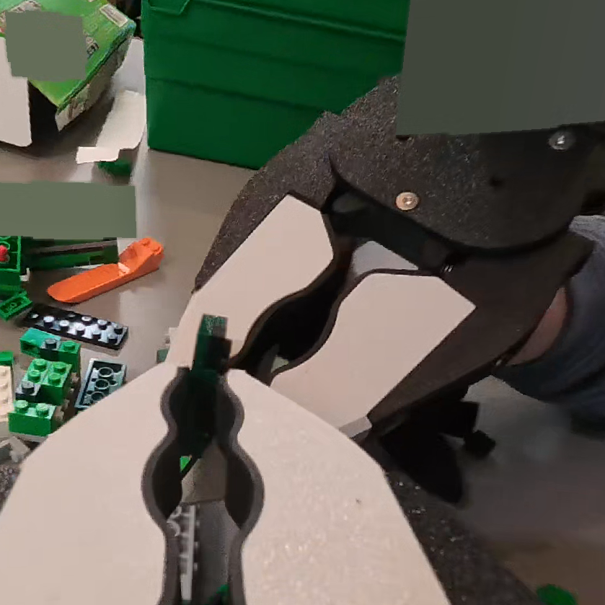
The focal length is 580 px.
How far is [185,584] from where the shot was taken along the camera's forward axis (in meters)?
0.16

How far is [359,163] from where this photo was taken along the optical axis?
7.27 inches

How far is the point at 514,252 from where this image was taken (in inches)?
6.63

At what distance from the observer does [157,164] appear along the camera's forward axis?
445 mm

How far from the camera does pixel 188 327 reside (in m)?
0.16

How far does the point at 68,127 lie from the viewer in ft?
1.52

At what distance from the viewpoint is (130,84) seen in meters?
0.58
